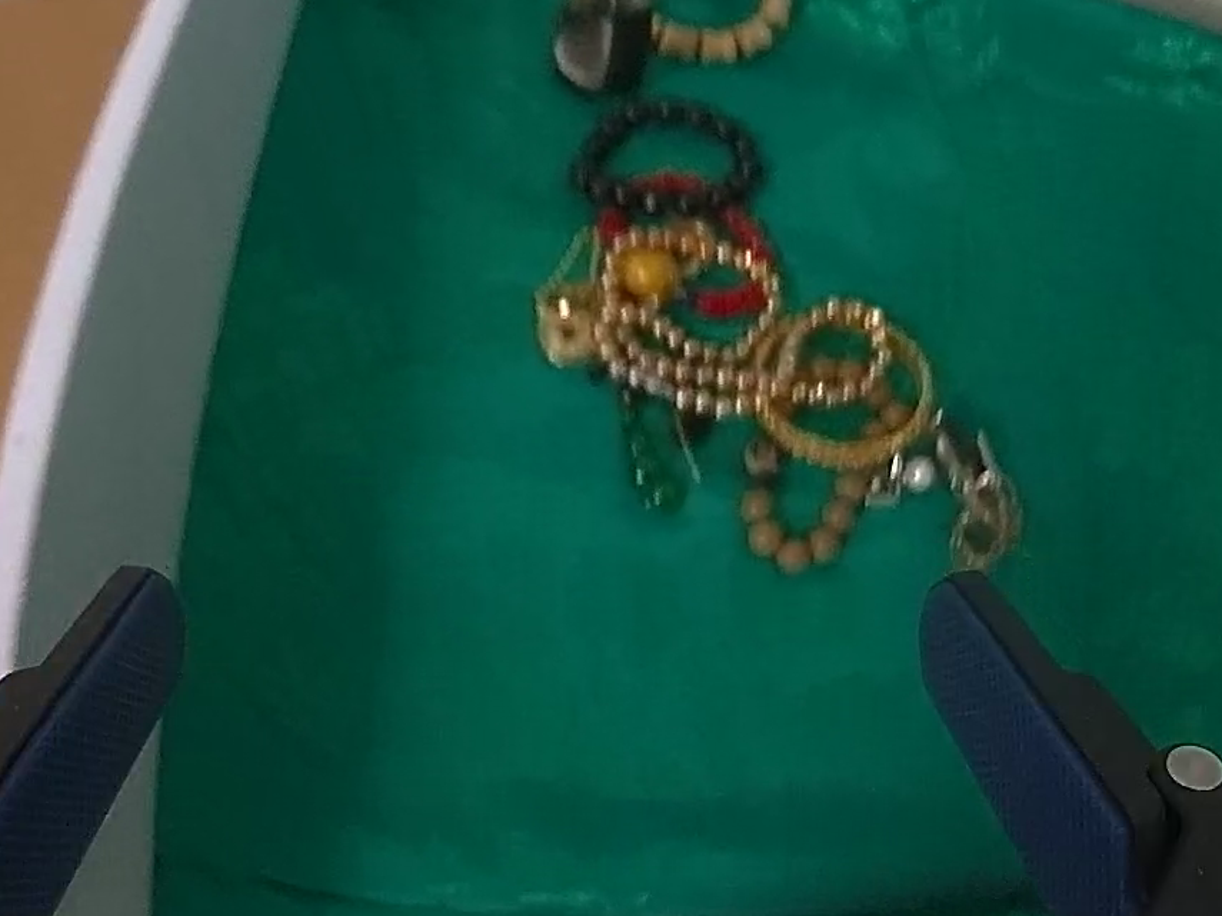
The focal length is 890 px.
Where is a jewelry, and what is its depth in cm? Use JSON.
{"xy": [653, 112], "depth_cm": 36.9}
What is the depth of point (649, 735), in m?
0.263
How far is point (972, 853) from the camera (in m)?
0.241
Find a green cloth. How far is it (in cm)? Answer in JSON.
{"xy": [542, 802], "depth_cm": 25.3}
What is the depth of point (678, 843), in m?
0.246
